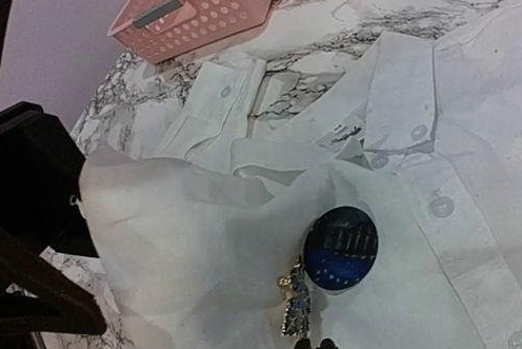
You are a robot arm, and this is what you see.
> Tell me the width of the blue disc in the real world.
4.0 cm.
